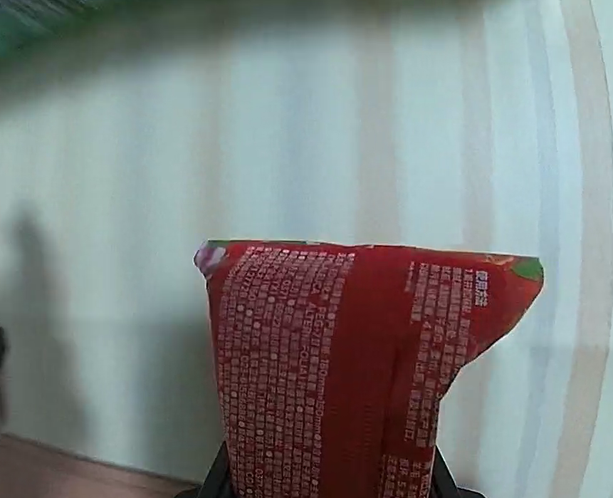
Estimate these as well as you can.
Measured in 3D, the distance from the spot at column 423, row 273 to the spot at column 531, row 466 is 11cm.
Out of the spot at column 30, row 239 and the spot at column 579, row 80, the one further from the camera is the spot at column 30, row 239.
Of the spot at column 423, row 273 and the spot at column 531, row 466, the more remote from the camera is the spot at column 531, row 466.
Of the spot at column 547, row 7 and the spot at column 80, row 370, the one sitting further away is the spot at column 80, row 370.
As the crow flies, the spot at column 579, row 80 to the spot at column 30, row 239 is 26cm.
